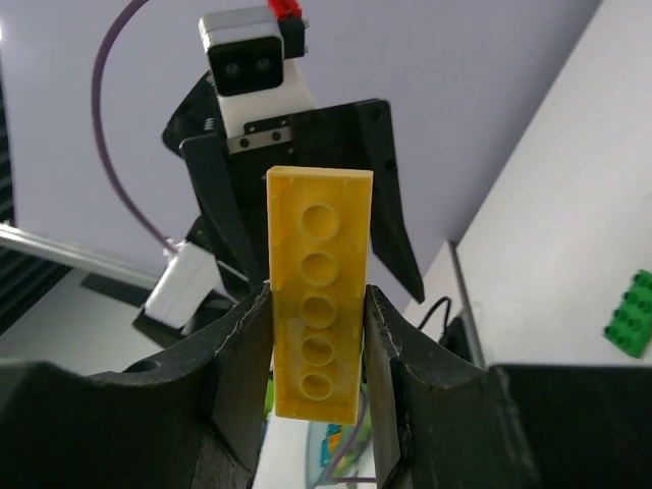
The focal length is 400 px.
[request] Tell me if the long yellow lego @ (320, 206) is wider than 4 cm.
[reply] No.
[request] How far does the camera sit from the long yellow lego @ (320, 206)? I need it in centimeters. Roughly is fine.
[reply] ~12 cm.
